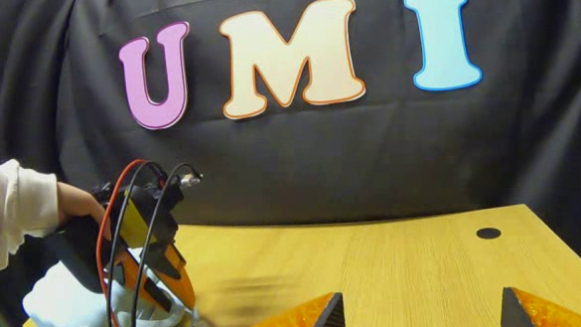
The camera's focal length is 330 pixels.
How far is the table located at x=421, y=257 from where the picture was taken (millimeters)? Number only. 581
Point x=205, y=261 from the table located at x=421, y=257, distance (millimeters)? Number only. 517
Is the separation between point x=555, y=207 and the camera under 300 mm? No.
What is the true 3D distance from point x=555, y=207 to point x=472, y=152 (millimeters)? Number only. 320
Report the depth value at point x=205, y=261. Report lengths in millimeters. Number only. 756
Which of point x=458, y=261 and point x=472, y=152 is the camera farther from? point x=472, y=152
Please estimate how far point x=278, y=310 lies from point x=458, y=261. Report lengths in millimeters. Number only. 357
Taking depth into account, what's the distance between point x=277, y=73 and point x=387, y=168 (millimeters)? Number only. 402
